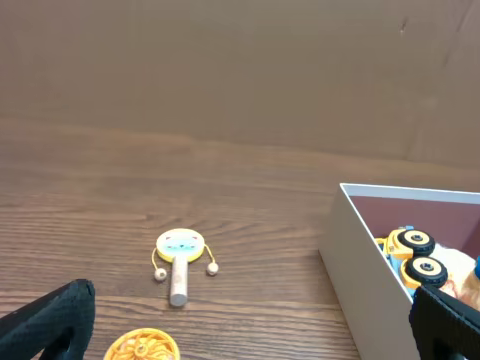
Query: Which half of the frame is the worse place to drop a tool that must not touch the round yellow lattice toy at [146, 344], right or left?
Result: Left
Query: Trimming one side off the image so that the round yellow lattice toy stays in, which side goes, the right or left?
Result: Right
Query: Suppose the picture is drawn on a screen starting at its bottom row. Which shows up first, the round yellow lattice toy or the wooden handle?
Result: The round yellow lattice toy
Query: Would it be wrong to say the gripper is to the left of the wooden handle in the wrist camera image?
Result: Yes
